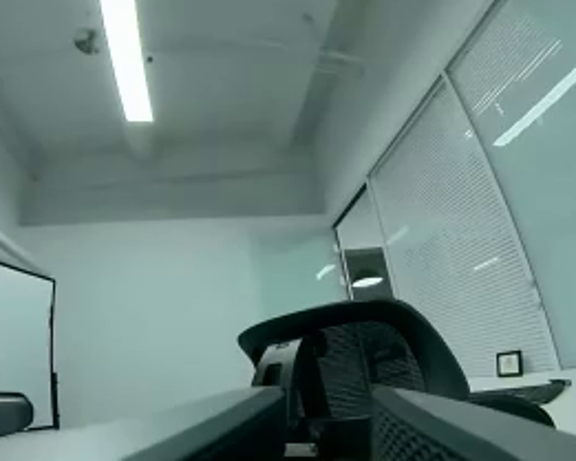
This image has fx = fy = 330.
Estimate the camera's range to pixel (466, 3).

Close to 1343 mm.

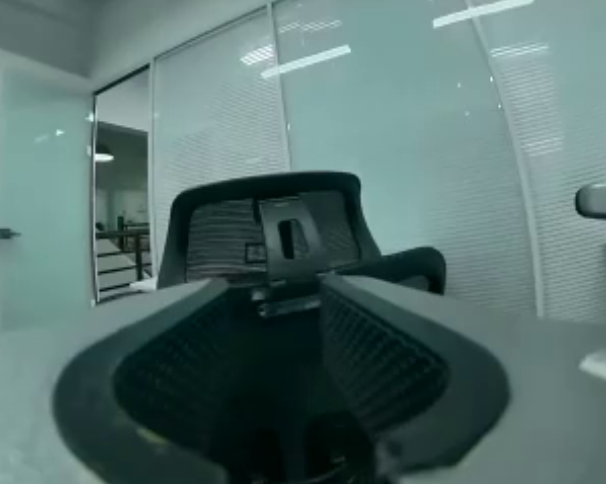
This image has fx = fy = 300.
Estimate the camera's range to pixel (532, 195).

Close to 1207 mm.

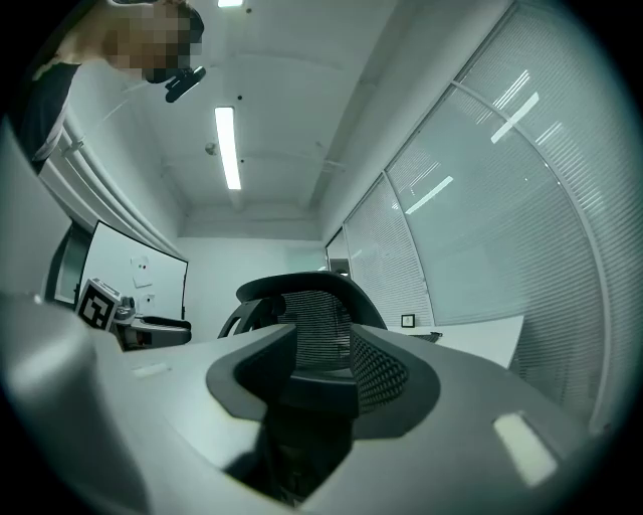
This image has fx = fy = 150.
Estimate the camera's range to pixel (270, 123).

Close to 1658 mm.

